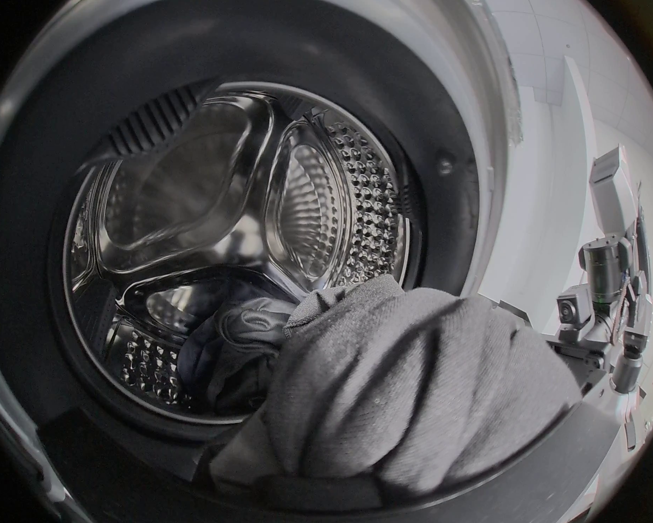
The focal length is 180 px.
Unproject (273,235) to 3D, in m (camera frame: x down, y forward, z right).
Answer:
(-0.047, 0.322, -0.095)

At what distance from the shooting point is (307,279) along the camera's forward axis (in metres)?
0.41

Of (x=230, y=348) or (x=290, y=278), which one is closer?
(x=230, y=348)

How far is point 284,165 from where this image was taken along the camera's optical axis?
30.4 centimetres

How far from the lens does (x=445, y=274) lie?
16.1 centimetres

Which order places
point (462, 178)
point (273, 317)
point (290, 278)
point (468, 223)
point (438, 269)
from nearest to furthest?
1. point (462, 178)
2. point (468, 223)
3. point (438, 269)
4. point (273, 317)
5. point (290, 278)

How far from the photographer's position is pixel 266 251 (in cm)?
32.3

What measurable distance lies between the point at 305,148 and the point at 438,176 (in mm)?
295

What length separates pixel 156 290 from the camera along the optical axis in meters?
0.24

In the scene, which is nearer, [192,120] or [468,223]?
[468,223]

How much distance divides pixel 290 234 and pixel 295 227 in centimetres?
1.7

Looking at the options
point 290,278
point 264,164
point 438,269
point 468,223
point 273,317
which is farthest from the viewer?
point 290,278

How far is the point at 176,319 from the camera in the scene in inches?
11.05

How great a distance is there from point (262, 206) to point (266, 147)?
0.335 feet

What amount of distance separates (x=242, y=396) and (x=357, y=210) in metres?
0.40

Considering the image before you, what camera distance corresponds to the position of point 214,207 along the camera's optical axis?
25.0 centimetres

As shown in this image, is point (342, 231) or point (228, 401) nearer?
point (228, 401)

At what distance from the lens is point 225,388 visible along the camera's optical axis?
0.610 ft

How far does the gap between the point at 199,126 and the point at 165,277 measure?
247 mm

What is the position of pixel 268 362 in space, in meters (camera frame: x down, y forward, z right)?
(0.140, 0.226, -0.080)

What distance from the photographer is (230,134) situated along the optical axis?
240 millimetres

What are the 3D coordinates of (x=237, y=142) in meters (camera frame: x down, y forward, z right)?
(-0.195, 0.249, -0.145)

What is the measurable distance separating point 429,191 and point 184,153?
0.33 m
